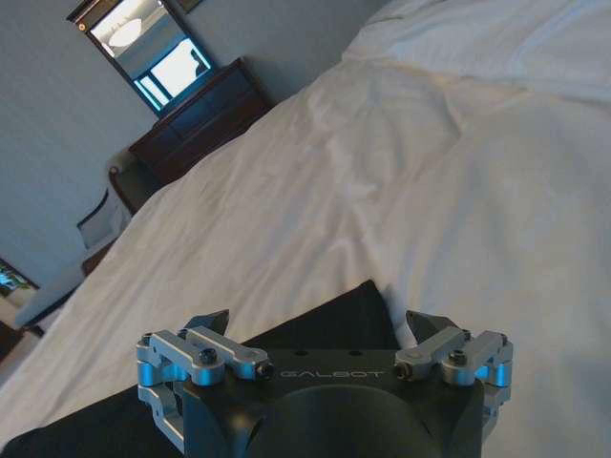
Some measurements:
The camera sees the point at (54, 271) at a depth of 158.1 inches.
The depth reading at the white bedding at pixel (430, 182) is 15.4 inches.
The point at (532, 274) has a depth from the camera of 9.8 inches.
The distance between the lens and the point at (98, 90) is 127.9 inches.
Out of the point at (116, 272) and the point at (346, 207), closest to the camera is the point at (346, 207).
